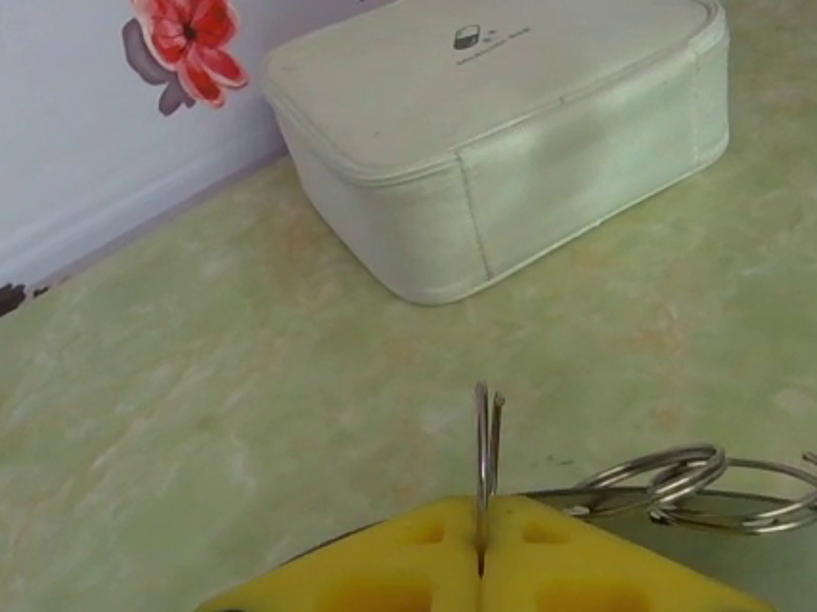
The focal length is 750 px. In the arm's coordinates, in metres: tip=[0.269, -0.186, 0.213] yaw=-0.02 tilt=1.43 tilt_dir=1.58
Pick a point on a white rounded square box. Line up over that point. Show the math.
White rounded square box: pixel (492, 113)
Going straight down, the gripper lands: below the picture
Error right in the picture ~ -0.017 m
Error up in the picture ~ 0.308 m
Picture right, in the arm's axes = (cos(yaw), sin(yaw)) = (cos(-0.02), sin(-0.02)) = (1.000, -0.020)
Picture up, in the arm's axes = (-sin(yaw), cos(yaw)) = (0.020, 1.000)
Move = error right * picture right + error up * picture up = -0.017 * (1.000, -0.020) + 0.308 * (0.020, 1.000) = (-0.011, 0.308) m
New position = tip + move = (0.269, -0.186) + (-0.011, 0.308) = (0.258, 0.122) m
Distance to move = sqrt((-0.011)**2 + 0.308**2) = 0.308 m
Lined up before the move (within 0.02 m)? 0.308 >= 0.02, so no
